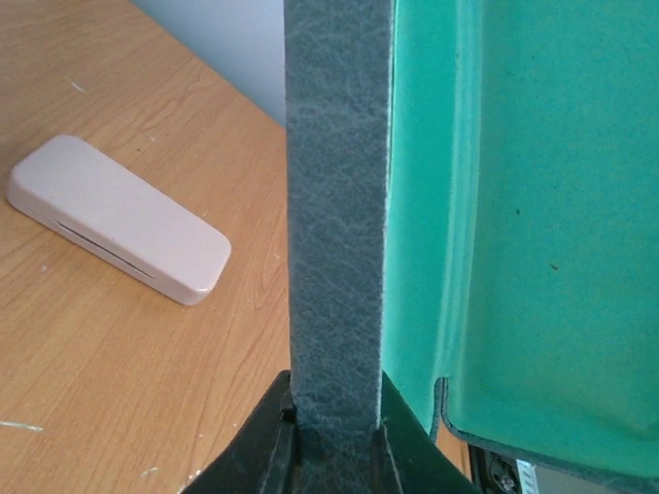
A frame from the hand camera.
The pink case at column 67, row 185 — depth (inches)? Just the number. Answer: 11.5
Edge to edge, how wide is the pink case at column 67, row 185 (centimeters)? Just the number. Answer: 7.3
